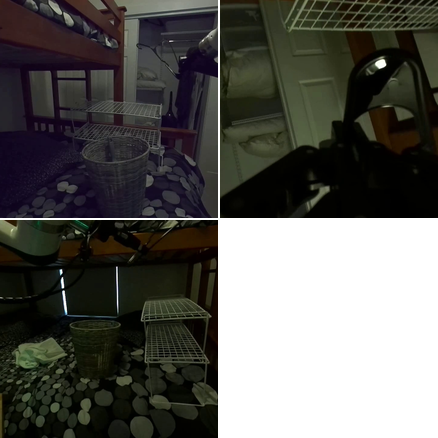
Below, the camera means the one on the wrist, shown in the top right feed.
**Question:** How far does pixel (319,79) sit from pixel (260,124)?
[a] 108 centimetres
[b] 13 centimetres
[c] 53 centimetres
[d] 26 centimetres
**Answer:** c

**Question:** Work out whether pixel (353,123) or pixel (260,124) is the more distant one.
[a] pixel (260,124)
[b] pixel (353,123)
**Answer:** a

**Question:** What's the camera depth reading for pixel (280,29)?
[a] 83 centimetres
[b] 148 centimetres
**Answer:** b

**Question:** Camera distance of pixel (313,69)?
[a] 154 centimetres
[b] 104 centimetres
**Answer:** a

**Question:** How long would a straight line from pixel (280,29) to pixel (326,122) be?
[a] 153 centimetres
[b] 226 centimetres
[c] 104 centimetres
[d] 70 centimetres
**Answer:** d

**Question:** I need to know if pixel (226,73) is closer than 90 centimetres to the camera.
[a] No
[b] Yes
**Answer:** a

